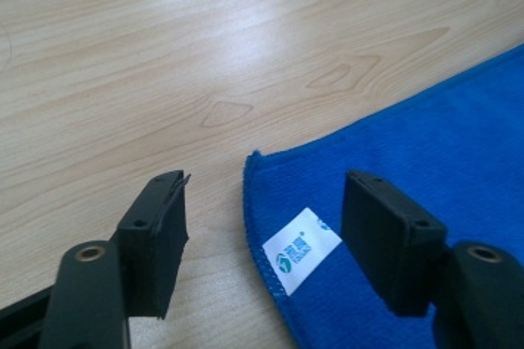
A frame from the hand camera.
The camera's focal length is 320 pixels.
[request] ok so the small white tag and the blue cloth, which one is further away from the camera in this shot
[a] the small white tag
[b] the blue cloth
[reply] [b] the blue cloth
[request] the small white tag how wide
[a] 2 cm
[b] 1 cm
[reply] [a] 2 cm
